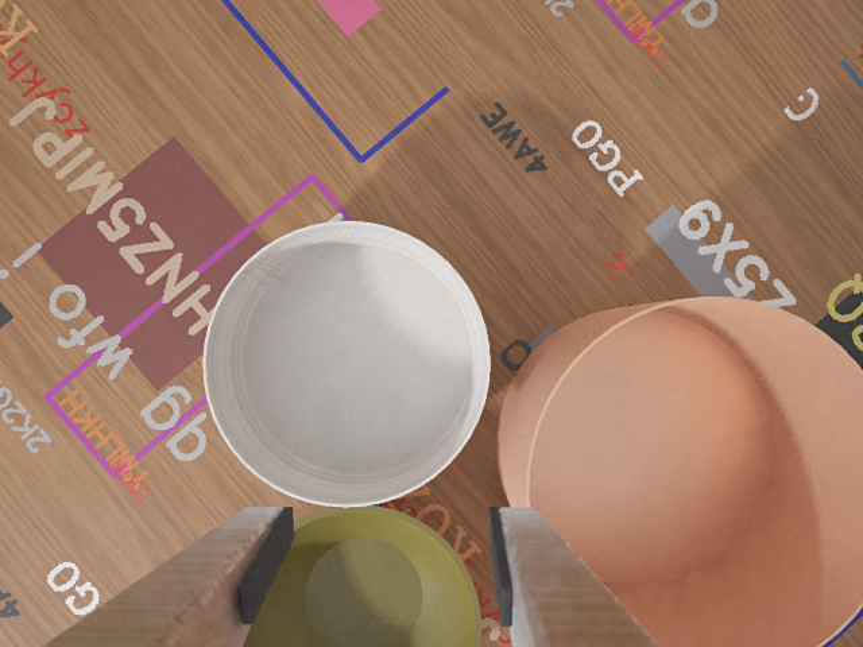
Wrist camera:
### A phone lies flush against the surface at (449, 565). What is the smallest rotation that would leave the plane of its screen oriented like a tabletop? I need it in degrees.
around 57 deg

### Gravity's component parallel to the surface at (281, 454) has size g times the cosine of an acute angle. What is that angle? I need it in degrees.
around 5 deg

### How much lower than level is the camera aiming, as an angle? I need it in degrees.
around 88 deg

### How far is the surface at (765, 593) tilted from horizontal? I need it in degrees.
around 90 deg

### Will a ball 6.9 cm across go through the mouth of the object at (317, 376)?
yes

